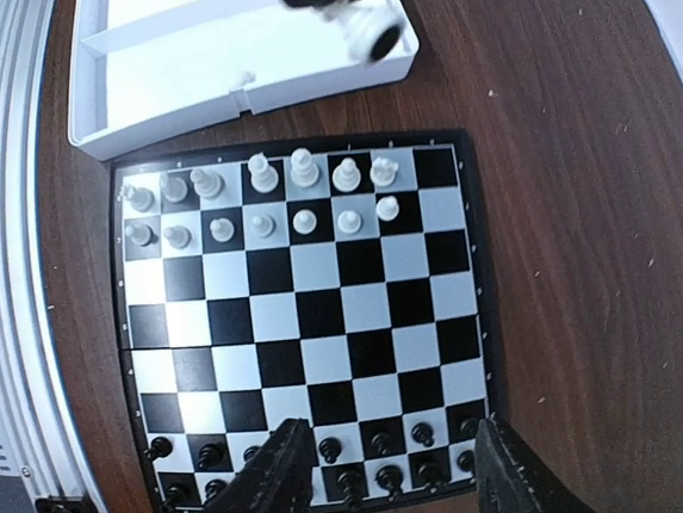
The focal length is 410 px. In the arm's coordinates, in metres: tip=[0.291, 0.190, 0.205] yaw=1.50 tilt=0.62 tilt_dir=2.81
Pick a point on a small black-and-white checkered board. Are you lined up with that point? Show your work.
Small black-and-white checkered board: at (353, 334)
Where the gripper would land if lowered vertically: (347, 355)
Error right in the image ≈ 0.005 m
Error up in the image ≈ 0.013 m
Image right, in the arm's axes = (cos(yaw), sin(yaw)) = (cos(1.50), sin(1.50)) = (0.071, 0.997)
Image up, in the arm's axes = (-sin(yaw), cos(yaw)) = (-0.997, 0.071)
Move = error right × image right + error up × image up = 0.005 × (0.071, 0.997) + 0.013 × (-0.997, 0.071) = (-0.013, 0.006) m
Target = tip + move = (0.291, 0.190) + (-0.013, 0.006) = (0.278, 0.196) m
Length of the move = √((-0.013)² + 0.006²) = 0.014 m
Lined up (within 0.02 m)? 0.014 < 0.02, so yes
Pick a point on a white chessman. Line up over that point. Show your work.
White chessman: at (264, 173)
Where the gripper would land if lowered vertically: (347, 355)
Error right in the image ≈ -0.054 m
Error up in the image ≈ 0.116 m
Image right, in the arm's axes = (cos(yaw), sin(yaw)) = (cos(1.50), sin(1.50)) = (0.071, 0.997)
Image up, in the arm's axes = (-sin(yaw), cos(yaw)) = (-0.997, 0.071)
Move = error right × image right + error up × image up = -0.054 × (0.071, 0.997) + 0.116 × (-0.997, 0.071) = (-0.119, -0.046) m
Target = tip + move = (0.291, 0.190) + (-0.119, -0.046) = (0.172, 0.144) m
Length of the move = √((-0.119)² + (-0.046)²) = 0.128 m
Already lined up (within 0.02 m)? 0.128 ≥ 0.02, so no
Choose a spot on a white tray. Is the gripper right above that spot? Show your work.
White tray: at (188, 42)
Where the gripper would land if lowered vertically: (347, 355)
Error right in the image ≈ -0.140 m
Error up in the image ≈ 0.250 m
Image right, in the arm's axes = (cos(yaw), sin(yaw)) = (cos(1.50), sin(1.50)) = (0.071, 0.997)
Image up, in the arm's axes = (-sin(yaw), cos(yaw)) = (-0.997, 0.071)
Move = error right × image right + error up × image up = -0.140 × (0.071, 0.997) + 0.250 × (-0.997, 0.071) = (-0.259, -0.122) m
Target = tip + move = (0.291, 0.190) + (-0.259, -0.122) = (0.032, 0.068) m
Length of the move = √((-0.259)² + (-0.122)²) = 0.286 m
Lined up (within 0.02 m)? 0.286 ≥ 0.02, so no
